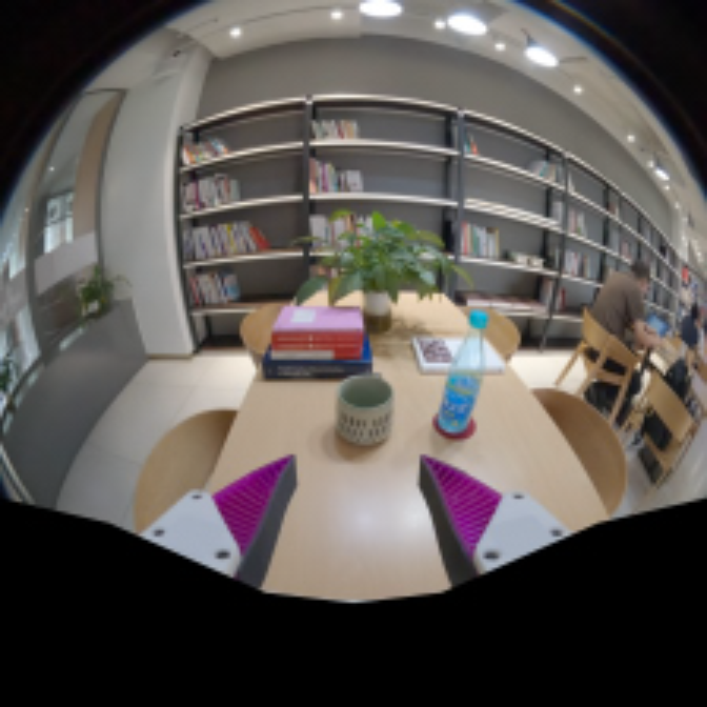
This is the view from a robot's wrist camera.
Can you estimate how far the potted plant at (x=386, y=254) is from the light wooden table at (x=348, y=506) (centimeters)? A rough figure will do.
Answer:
62 centimeters
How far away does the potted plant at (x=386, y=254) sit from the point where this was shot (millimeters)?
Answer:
718 millimeters
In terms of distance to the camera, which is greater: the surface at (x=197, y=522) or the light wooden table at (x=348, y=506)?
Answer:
The light wooden table at (x=348, y=506)
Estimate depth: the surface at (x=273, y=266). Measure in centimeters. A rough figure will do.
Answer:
219 centimeters
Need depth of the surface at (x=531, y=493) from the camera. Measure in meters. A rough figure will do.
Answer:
0.34 meters
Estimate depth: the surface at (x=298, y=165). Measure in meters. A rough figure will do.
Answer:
1.76 meters
